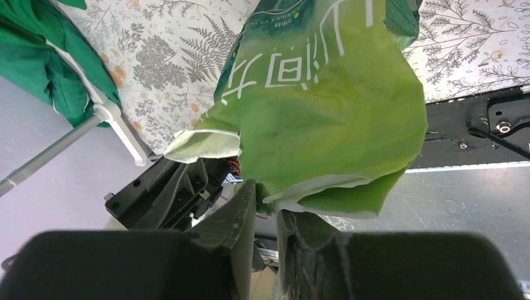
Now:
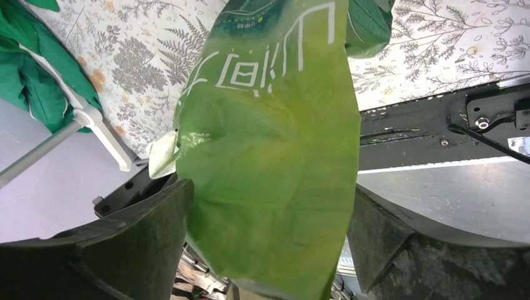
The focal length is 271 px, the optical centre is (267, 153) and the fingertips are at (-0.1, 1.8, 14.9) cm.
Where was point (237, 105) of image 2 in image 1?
[288, 101]
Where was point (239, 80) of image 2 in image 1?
[285, 76]
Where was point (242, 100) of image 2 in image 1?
[292, 95]
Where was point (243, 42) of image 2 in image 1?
[283, 40]
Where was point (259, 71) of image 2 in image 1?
[303, 65]
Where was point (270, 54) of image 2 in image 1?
[311, 46]
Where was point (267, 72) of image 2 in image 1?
[311, 64]
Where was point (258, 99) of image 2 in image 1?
[307, 91]
